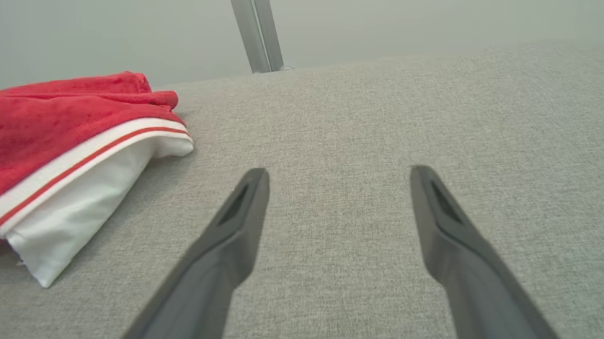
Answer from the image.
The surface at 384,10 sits 67cm from the camera.
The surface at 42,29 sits 75cm from the camera.
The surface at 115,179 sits 26cm from the camera.
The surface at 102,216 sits 25cm from the camera.
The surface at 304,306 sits 19cm from the camera.
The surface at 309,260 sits 21cm from the camera.
